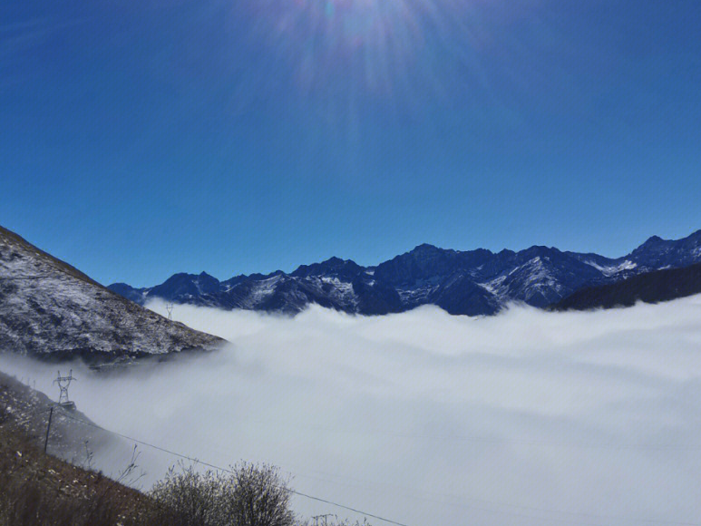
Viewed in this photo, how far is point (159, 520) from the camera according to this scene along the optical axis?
18.1 metres

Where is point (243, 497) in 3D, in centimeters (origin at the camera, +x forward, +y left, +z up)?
(3182, 702, -1495)

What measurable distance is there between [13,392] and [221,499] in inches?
1395

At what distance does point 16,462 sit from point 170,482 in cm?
828

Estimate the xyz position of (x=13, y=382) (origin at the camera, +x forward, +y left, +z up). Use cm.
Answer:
(5377, 3833, -1344)

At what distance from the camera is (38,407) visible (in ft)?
178

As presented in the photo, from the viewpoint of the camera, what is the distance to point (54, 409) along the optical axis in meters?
57.6

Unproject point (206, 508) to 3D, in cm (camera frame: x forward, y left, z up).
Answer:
(2783, 825, -1375)

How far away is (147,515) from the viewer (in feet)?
63.3

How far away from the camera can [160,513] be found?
62.1 ft

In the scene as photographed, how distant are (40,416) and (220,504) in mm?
34796

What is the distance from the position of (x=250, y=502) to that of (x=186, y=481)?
4.57m

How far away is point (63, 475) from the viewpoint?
28263mm

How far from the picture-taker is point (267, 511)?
31751 millimetres

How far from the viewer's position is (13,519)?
14400 millimetres

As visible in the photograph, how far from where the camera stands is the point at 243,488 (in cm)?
3257

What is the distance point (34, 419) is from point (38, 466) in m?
28.9
